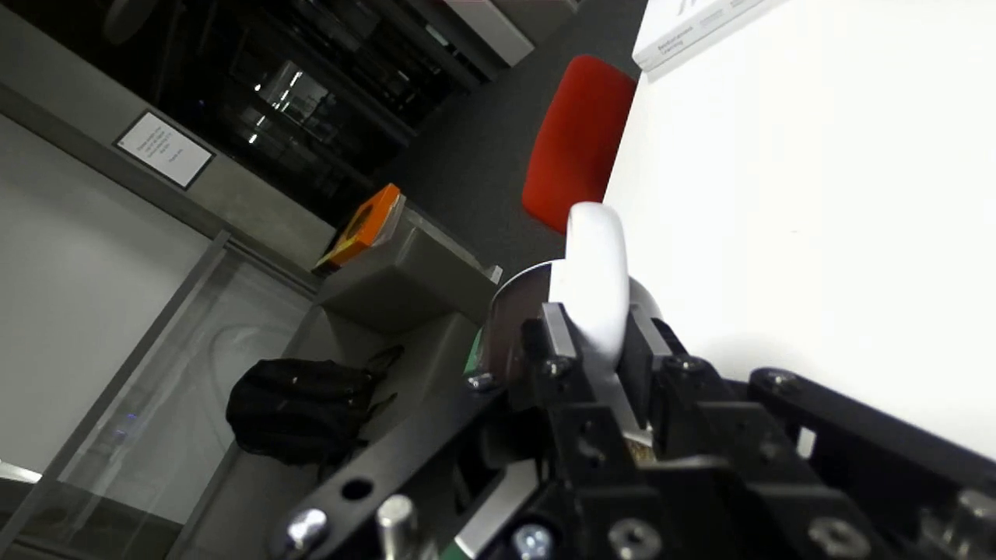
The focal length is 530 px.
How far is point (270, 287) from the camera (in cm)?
255.2
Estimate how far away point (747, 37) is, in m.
0.70
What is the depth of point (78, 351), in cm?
209.2
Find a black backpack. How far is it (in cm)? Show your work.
Position in the image: (299, 411)
Edge pixels: (227, 420), (388, 403)
Size in the image = √((388 - 227)² + (420 - 403)²) = 162 px
True size ≈ 52.5 cm
Depth = focal length × true size / size in the image = 530 × 52.5 / 162 = 171.8 cm
